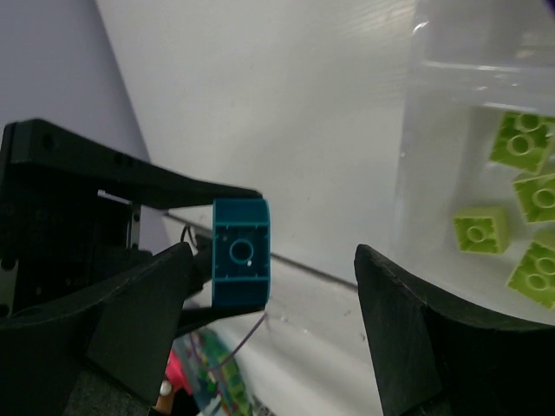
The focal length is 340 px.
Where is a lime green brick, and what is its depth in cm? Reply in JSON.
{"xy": [480, 225], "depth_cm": 25.0}
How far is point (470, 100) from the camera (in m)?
0.17
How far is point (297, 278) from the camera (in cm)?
52.5
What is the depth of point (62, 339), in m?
0.06
